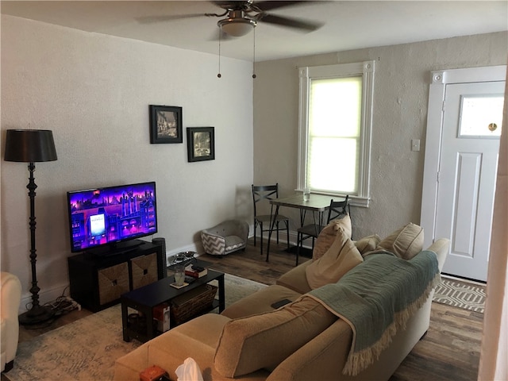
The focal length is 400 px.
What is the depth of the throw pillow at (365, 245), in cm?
301.6
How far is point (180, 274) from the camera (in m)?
3.117
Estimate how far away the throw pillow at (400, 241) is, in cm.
279.5
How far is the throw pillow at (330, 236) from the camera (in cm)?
301.6
